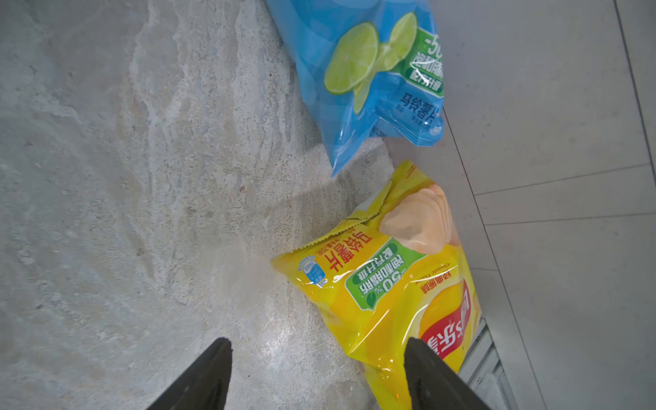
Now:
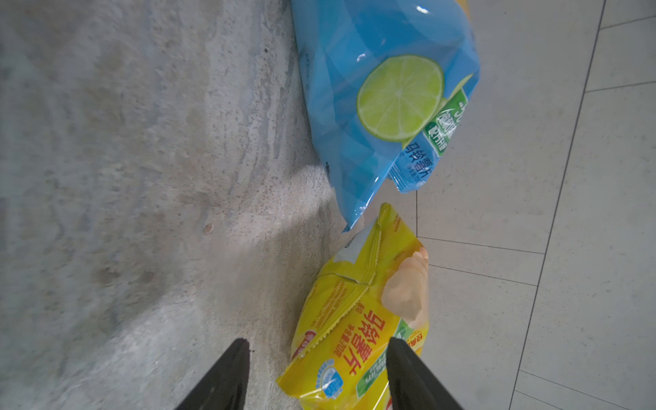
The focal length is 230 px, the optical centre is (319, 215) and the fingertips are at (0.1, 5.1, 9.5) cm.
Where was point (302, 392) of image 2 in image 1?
[287, 270]
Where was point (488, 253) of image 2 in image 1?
[566, 188]
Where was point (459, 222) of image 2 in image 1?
[514, 163]
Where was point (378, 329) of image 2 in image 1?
[363, 242]
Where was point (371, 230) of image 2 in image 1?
[386, 183]
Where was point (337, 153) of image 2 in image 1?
[319, 119]
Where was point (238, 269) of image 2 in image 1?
[267, 217]
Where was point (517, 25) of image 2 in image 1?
out of view
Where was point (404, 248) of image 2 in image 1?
[411, 188]
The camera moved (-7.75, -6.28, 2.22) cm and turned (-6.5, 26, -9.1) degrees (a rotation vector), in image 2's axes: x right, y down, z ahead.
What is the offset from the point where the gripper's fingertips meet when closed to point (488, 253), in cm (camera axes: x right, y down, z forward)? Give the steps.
Same point in image 1: (566, 188)
Lens distortion: small
Corrected for the turn = (566, 188) rotated by (6.5, -26, 9.1) degrees = (411, 194)
Shift in x = 411 - 488 = -77 px
Pixels from centre = 411 - 319 = 92 px
Depth = (focal length * move right - pixels from centre * move ahead) / shift = (230 * (-7.75) - 92 * 2.22) / (-77) = (-1782.5 - 204.24) / (-77) = -1986.74 / (-77) = 25.8 cm
Right of the camera ~ 19.0 cm
Down from the camera ~ 3.9 cm
Offset = (right, down, depth) - fingertips = (19.0, 3.9, 25.8) - (0.1, 5.1, 9.5) = (18.9, -1.2, 16.3) cm
Between the fingers? no
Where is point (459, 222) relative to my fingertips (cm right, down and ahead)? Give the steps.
Same point in image 1: (514, 163)
Lens distortion: small
Corrected for the turn = (514, 163) rotated by (6.5, -26, 9.1) degrees = (386, 168)
Shift in x = 386 - 459 = -73 px
Pixels from centre = 386 - 319 = 67 px
Depth = (focal length * move right - pixels from centre * move ahead) / shift = (230 * (-7.75) - 67 * 2.22) / (-73) = (-1782.5 - 148.74) / (-73) = -1931.24 / (-73) = 26.5 cm
Right of the camera = (x - centre x) * depth / focal length = (459 - 319) * 26.5 / 230 = 16.1 cm
Down from the camera = (y - centre y) * depth / focal length = (222 - 215) * 26.5 / 230 = 0.8 cm
Offset = (right, down, depth) - fingertips = (16.1, 0.8, 26.5) - (0.1, 5.1, 9.5) = (16.0, -4.3, 17.0) cm
Between the fingers? no
